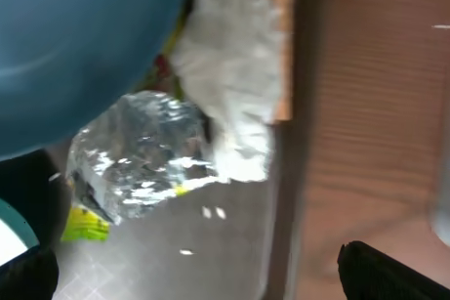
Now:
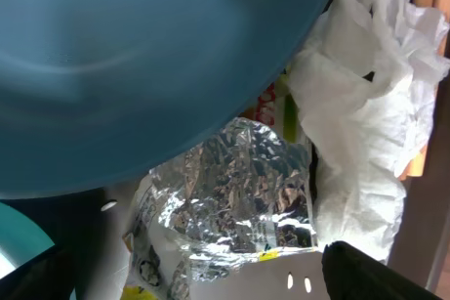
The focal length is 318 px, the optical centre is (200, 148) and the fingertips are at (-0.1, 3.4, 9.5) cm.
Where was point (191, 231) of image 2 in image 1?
[122, 182]
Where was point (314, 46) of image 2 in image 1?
[186, 34]
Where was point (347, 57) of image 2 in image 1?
[210, 40]
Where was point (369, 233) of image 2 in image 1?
[250, 161]
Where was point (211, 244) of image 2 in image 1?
[138, 190]
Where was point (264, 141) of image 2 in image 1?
[166, 108]
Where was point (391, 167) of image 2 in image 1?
[259, 114]
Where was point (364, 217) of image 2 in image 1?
[244, 150]
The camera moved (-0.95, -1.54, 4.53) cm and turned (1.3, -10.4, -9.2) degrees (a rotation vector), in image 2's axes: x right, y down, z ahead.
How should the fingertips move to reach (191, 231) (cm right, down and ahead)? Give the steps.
Same point in image 1: (122, 182)
Lens distortion: small
Without the rotation = (122, 182) rotated by (-1.3, 10.4, 9.2) degrees = (176, 180)
Parallax in y = 180 − 231 = -51 px
Pixels from centre = 180 − 148 = 32 px
Depth = (focal length × move down − pixels from centre × move ahead) / parallax = (318 × (-1.54) − 32 × 4.53) / (-51) = (-489.72 − 144.96) / (-51) = -634.68 / (-51) = 12.4 cm
Right of the camera = (x − centre x) × depth / focal length = (191 − 200) × 12.4 / 318 = -0.4 cm
Down from the camera = (y − centre y) × depth / focal length = (231 − 148) × 12.4 / 318 = 3.2 cm
Offset = (right, down, depth) − fingertips = (-0.4, 3.2, 12.4) − (-0.1, 3.4, 9.5) = (-0.3, -0.2, 2.9) cm
Between the fingers? no
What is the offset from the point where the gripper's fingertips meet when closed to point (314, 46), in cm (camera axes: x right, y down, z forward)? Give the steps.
Same point in image 1: (186, 34)
Lens distortion: small
Without the rotation = (186, 34) rotated by (-1.3, 10.4, 9.2) degrees = (262, 44)
Parallax in x = 262 − 314 = -52 px
Pixels from centre = 262 − 200 = 62 px
Depth = (focal length × move right − pixels from centre × move ahead) / parallax = (318 × (-0.95) − 62 × 4.53) / (-52) = (-302.1 − 280.86) / (-52) = -582.96 / (-52) = 11.2 cm
Right of the camera = (x − centre x) × depth / focal length = (314 − 200) × 11.2 / 318 = 4.0 cm
Down from the camera = (y − centre y) × depth / focal length = (46 − 148) × 11.2 / 318 = -3.6 cm
Offset = (right, down, depth) − fingertips = (4.0, -3.6, 11.2) − (-0.1, 3.4, 9.5) = (4.1, -7.0, 1.7) cm
Between the fingers? no
